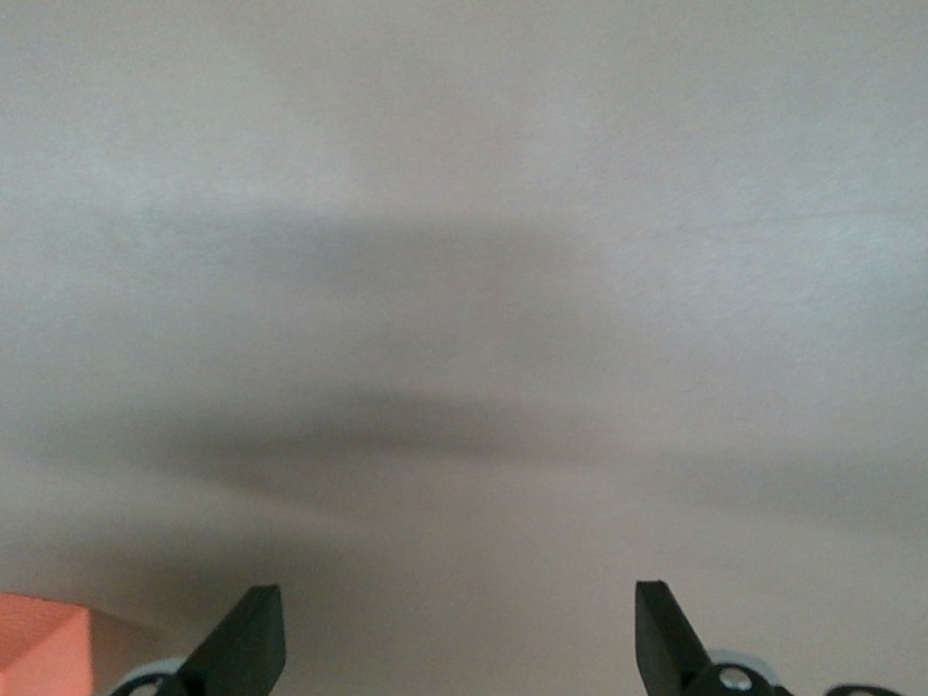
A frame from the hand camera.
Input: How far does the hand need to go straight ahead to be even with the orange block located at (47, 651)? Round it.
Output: Around 17 cm forward.
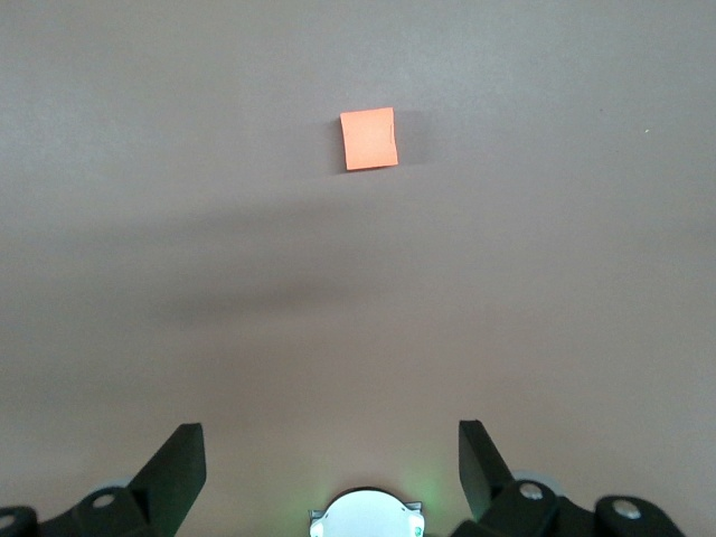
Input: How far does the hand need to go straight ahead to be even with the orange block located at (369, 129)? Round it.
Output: Around 37 cm forward.
